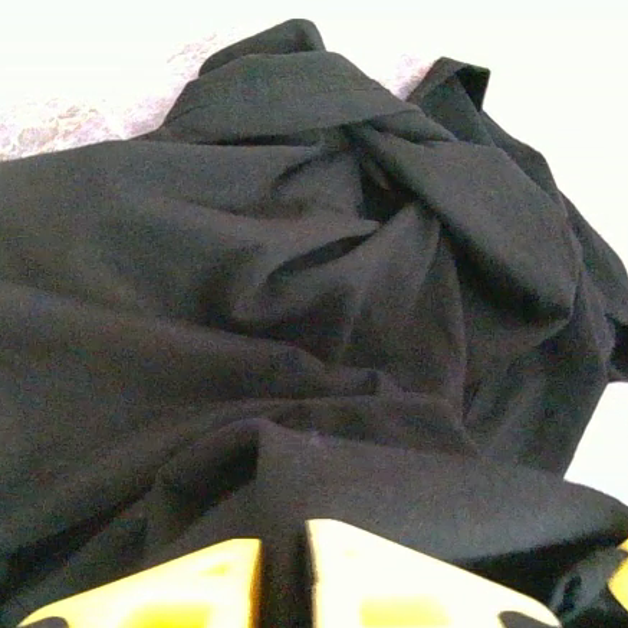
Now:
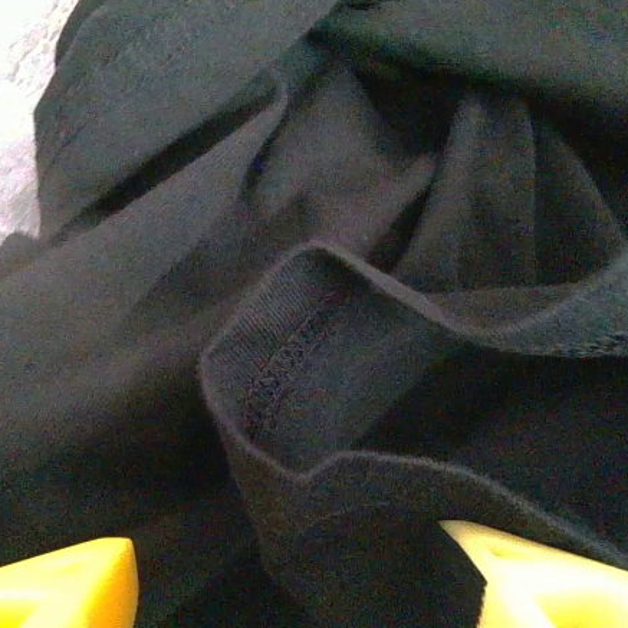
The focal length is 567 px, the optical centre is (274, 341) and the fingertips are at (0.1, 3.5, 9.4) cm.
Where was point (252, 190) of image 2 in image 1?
[280, 182]
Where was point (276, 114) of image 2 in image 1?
[312, 154]
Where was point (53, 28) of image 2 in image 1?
[205, 48]
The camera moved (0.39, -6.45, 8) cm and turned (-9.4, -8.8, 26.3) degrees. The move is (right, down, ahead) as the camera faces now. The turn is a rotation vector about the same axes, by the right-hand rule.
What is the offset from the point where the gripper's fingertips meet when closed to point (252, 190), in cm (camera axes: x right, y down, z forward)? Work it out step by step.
Same point in image 1: (280, 182)
Lens distortion: small
Without the rotation = (280, 182) rotated by (9.4, 8.8, -26.3) degrees = (270, 73)
Parallax in y = 73 - 190 = -117 px
Pixels from centre = 73 - 341 = -268 px
Depth = (focal length * move down - pixels from centre * move ahead) / parallax = (567 * (-6.45) - (-268) * 8) / (-117) = (-3657.15 - (-2144)) / (-117) = -1513.15 / (-117) = 12.9 cm
Right of the camera = (x - centre x) * depth / focal length = (252 - 274) * 12.9 / 567 = -0.5 cm
Down from the camera = (y - centre y) * depth / focal length = (190 - 341) * 12.9 / 567 = -3.4 cm
From the fingertips = (right, down, depth) - fingertips = (-0.5, -3.4, 12.9) - (0.1, 3.5, 9.4) = (-0.6, -6.9, 3.5) cm
Between the fingers? no
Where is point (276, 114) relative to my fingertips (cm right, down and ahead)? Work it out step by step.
Same point in image 1: (312, 154)
Lens distortion: small
Without the rotation = (312, 154) rotated by (9.4, 8.8, -26.3) degrees = (287, 27)
Parallax in y = 27 - 114 = -87 px
Pixels from centre = 27 - 341 = -314 px
Depth = (focal length * move down - pixels from centre * move ahead) / parallax = (567 * (-6.45) - (-314) * 8) / (-87) = (-3657.15 - (-2512)) / (-87) = -1145.15 / (-87) = 13.2 cm
Right of the camera = (x - centre x) * depth / focal length = (276 - 274) * 13.2 / 567 = 0.0 cm
Down from the camera = (y - centre y) * depth / focal length = (114 - 341) * 13.2 / 567 = -5.3 cm
From the fingertips = (right, down, depth) - fingertips = (0.0, -5.3, 13.2) - (0.1, 3.5, 9.4) = (-0.1, -8.8, 3.8) cm
Between the fingers? no
